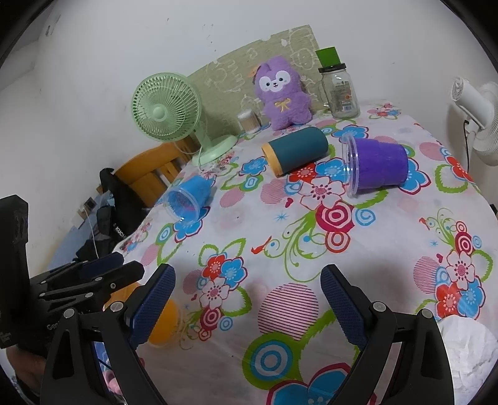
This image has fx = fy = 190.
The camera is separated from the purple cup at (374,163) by 6.7 in.
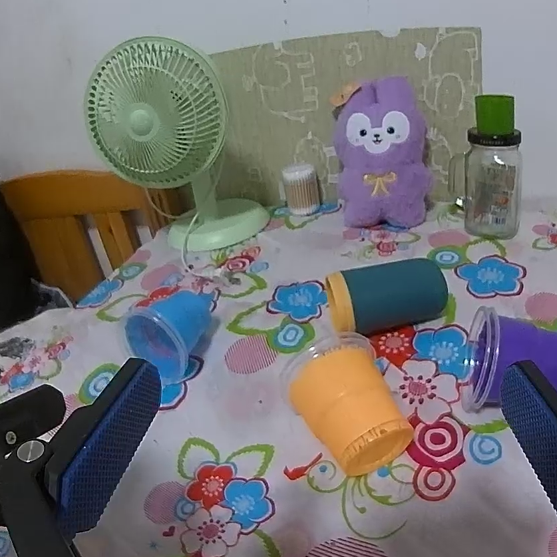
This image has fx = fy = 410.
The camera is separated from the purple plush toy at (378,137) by 21.9 in.
